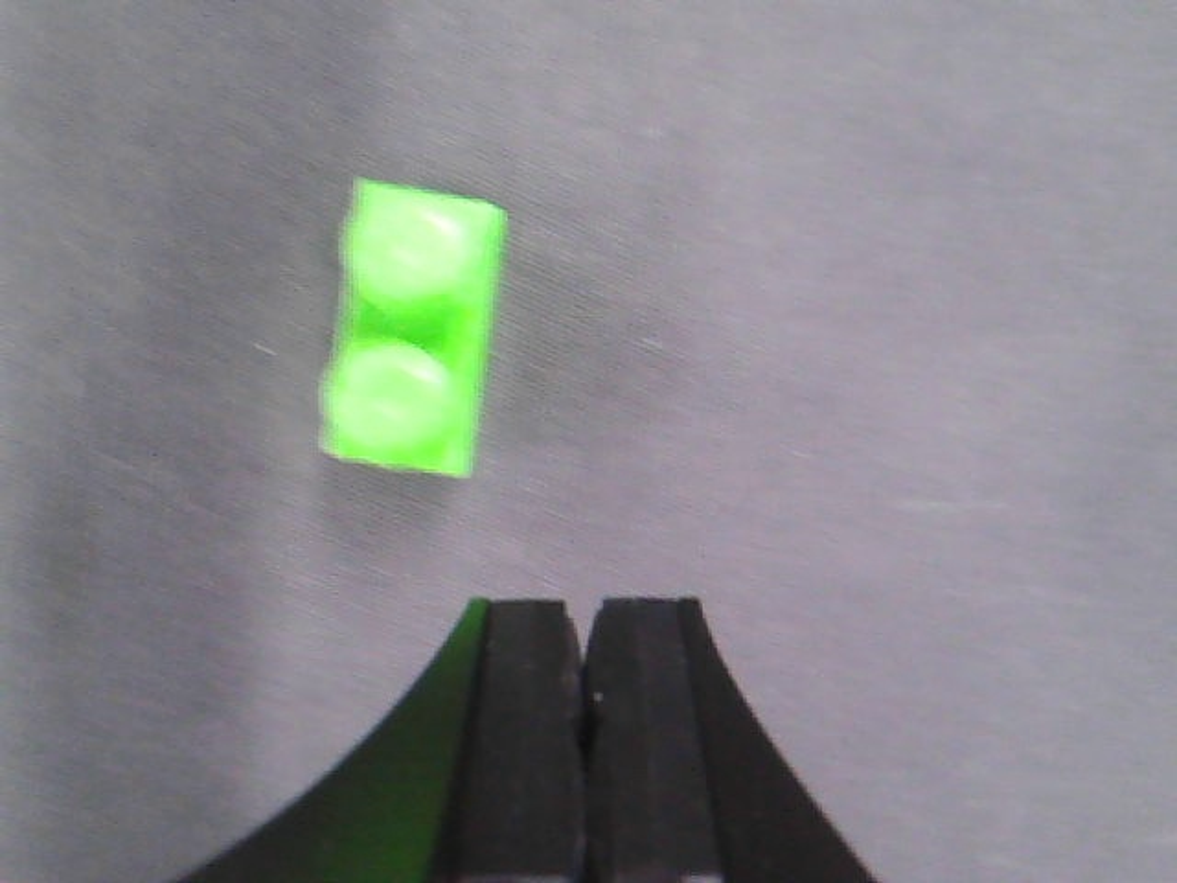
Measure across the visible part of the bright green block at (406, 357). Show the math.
True span ≈ 6.4 cm
Edge pixels: (391, 467), (431, 190)
Span in pixels = sqrt((431 - 391)^2 + (467 - 190)^2) = 280 px
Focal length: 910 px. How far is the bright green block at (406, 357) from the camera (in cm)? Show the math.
Depth = focal length * true span / span in pixels = 910 * 6.4 / 280 = 20.8 cm
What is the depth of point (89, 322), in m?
0.24
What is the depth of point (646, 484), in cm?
24.9
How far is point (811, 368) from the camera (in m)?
0.25
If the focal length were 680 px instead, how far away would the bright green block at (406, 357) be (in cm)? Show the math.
Depth = focal length * true span / span in pixels = 680 * 6.4 / 280 = 15.5 cm
